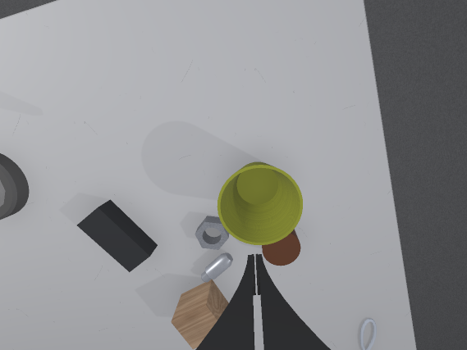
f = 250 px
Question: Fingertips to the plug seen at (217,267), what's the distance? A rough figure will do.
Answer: 207 mm

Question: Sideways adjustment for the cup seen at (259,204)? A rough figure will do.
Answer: Right by 11 mm

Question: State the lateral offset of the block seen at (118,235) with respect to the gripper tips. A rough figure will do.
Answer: Left by 168 mm

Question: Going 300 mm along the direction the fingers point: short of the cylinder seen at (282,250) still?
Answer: No

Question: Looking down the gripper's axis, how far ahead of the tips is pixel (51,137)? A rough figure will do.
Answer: 184 mm

